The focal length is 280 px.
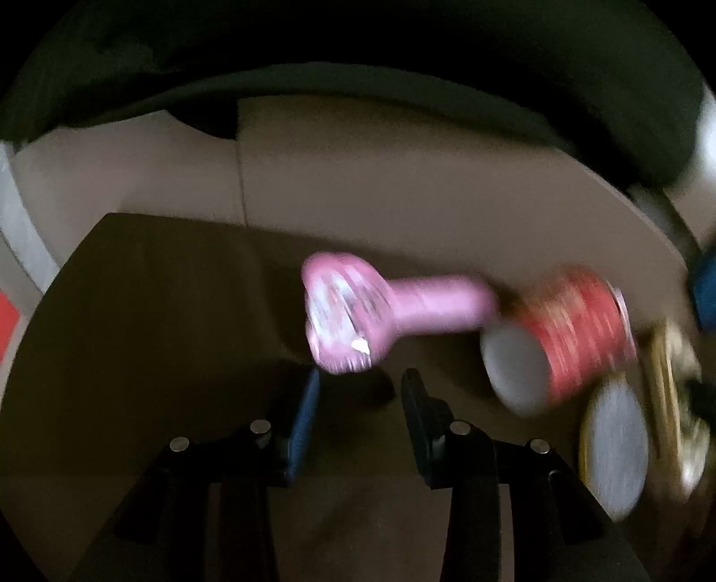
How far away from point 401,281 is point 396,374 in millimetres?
63

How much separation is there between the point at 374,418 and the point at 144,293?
140mm

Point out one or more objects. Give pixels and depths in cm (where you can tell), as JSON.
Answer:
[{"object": "red cup", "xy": [577, 331], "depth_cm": 9.8}, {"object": "pink wrapper", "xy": [354, 314], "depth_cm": 11.3}, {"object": "gold cup", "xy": [636, 430]}]

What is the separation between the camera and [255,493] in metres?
0.051

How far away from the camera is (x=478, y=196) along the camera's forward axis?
0.150 metres

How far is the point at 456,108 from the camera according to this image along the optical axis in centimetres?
10.1

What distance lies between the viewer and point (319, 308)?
0.113 m

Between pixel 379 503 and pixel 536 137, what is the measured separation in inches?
7.48

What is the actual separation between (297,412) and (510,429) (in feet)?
0.358

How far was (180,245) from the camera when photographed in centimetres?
14.8

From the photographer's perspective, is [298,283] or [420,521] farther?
[298,283]

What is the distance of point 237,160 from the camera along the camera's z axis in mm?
148

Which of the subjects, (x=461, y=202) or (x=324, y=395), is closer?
(x=324, y=395)

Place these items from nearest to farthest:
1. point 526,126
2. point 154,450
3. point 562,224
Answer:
point 154,450
point 526,126
point 562,224

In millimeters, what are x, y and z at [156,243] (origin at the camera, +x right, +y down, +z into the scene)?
(-135, -39, 144)

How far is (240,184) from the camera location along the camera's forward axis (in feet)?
0.531

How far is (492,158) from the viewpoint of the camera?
129mm

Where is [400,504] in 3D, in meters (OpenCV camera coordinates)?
(0.017, 0.082, 0.089)
